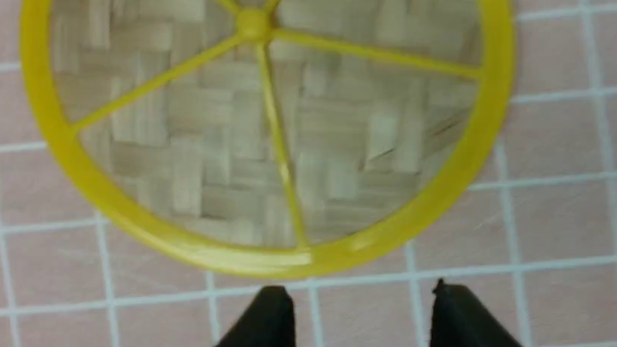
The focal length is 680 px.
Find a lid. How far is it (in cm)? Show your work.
Location: (256, 114)
Edges: (25, 83), (512, 83)
Span in pixels = 512 - 25 = 487 px
Actual span ~ 21.3 cm
Depth = focal length * actual span / span in pixels = 680 * 21.3 / 487 = 29.7 cm
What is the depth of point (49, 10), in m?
0.298
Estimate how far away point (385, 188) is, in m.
0.289
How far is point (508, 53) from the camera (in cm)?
29.3
